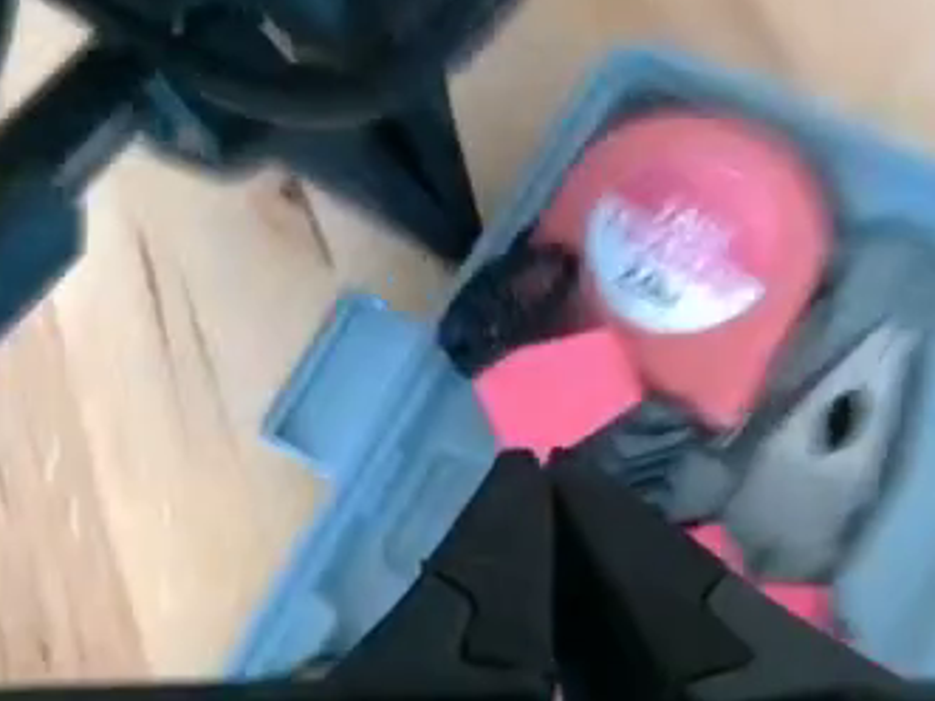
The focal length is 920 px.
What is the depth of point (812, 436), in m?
0.17
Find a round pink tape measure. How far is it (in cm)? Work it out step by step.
Position in the image: (687, 213)
Edge pixels: (569, 174), (801, 313)
Size in pixels = √((801 − 569)² + (313 − 174)²) = 270 px
Real size ≈ 5.5 cm
Distance from the camera = focal length × real size / size in pixels = 920 × 5.5 / 270 = 18.7 cm
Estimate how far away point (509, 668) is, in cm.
6.1
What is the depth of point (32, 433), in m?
0.24
